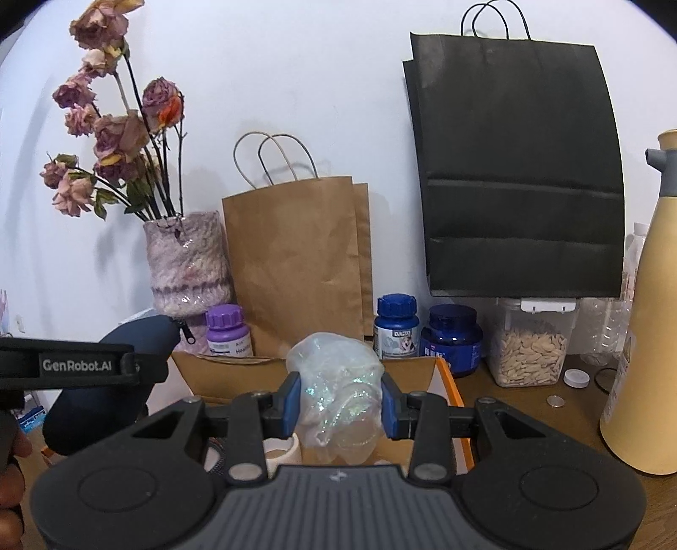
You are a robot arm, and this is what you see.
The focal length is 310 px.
- What's the length of the vector from the surface at [353, 79] to the surface at [373, 499]? Measure in centimetres. A rough figure will do. Answer in JSON.
- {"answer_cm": 50}
- Given the surface at [129, 92] and the surface at [82, 295], return the one farther from the camera. Answer in JSON.
- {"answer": "surface at [82, 295]"}
- I need to know if the surface at [84, 241] is closer than 27 cm to the camera. Answer in JSON.
- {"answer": false}
- So how far away from us is the surface at [213, 301] in this picture? Measure in centimetres. A rough figure will do. Answer in JSON.
- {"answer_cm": 43}
- checking depth order, the surface at [353, 79] or the surface at [373, 499] nearer the camera? Answer in JSON.
- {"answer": "surface at [373, 499]"}
- What's the camera depth reading for the surface at [593, 364]? Measure in centimetres. A rough figure will do. Answer in JSON.
- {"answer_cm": 36}
- Based on this photo, what's the distance between the surface at [593, 364] and the surface at [84, 241]? Measure in centimetres. A rough figure will do. Answer in JSON.
- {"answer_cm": 110}
